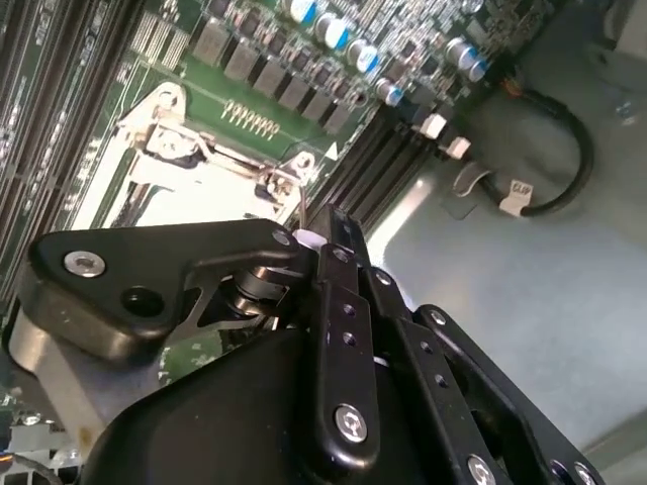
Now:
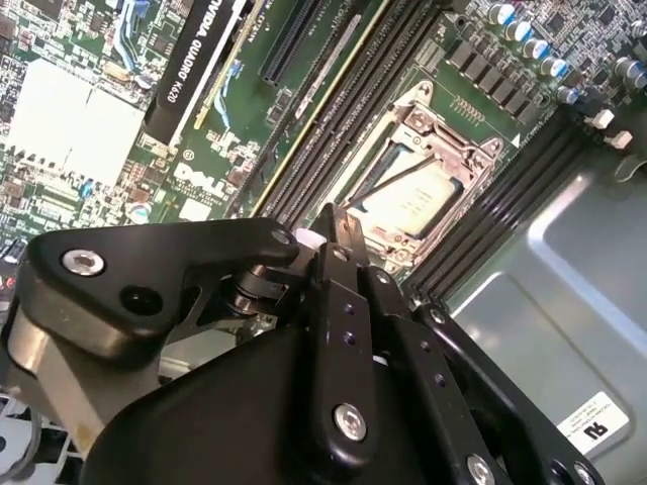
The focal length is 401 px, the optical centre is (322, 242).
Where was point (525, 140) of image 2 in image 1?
[344, 150]
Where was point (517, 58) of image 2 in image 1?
[309, 42]
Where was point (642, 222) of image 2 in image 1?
[481, 252]
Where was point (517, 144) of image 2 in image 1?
[334, 156]
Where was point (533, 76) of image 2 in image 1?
[339, 67]
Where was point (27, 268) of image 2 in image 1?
on the gripper
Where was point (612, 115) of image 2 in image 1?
[443, 121]
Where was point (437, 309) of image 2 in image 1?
on the gripper
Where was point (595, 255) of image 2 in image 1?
[433, 289]
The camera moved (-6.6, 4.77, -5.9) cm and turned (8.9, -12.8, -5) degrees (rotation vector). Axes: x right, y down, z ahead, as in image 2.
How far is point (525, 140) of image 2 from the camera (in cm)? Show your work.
Match in image 1: (344, 150)
Lens distortion: small
Without the rotation = (344, 150) rotated by (-8.9, 12.8, 5) degrees = (440, 218)
Disparity in x = 440 − 525 = -85 px
Pixels from centre = 440 − 322 = 118 px
Depth = (focal length × move right − pixels from centre × move ahead) / disparity = (401 × (-6.6) − 118 × (-5.9)) / (-85) = (-2646.6 − (-696.2)) / (-85) = -1950.4 / (-85) = 22.9 cm
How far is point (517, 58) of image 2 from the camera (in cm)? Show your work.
Match in image 1: (309, 42)
Lens distortion: small
Without the rotation = (309, 42) rotated by (-8.9, 12.8, 5) degrees = (412, 115)
Disparity in x = 412 − 517 = -105 px
Pixels from centre = 412 − 322 = 90 px
Depth = (focal length × move right − pixels from centre × move ahead) / disparity = (401 × (-6.6) − 90 × (-5.9)) / (-105) = (-2646.6 − (-531)) / (-105) = -2115.6 / (-105) = 20.1 cm
